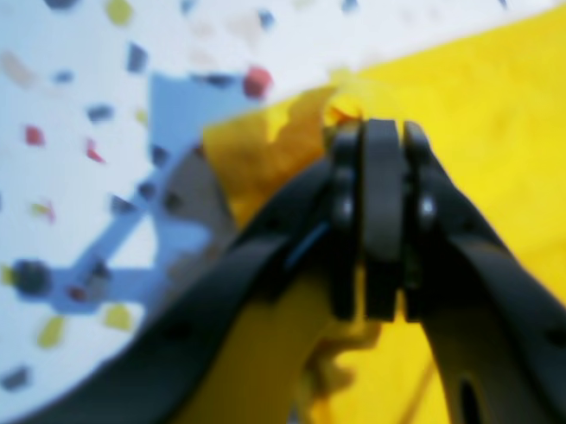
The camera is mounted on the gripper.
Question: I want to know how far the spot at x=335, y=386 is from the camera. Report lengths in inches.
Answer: 7.1 inches

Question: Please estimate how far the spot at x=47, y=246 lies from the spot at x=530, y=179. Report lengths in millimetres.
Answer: 185 millimetres

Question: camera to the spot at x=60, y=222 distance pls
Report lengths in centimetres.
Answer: 20.1 centimetres

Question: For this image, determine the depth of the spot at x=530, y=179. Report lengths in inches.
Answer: 6.3 inches

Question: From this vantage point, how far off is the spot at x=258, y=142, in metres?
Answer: 0.175 metres

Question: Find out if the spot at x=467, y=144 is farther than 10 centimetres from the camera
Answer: yes

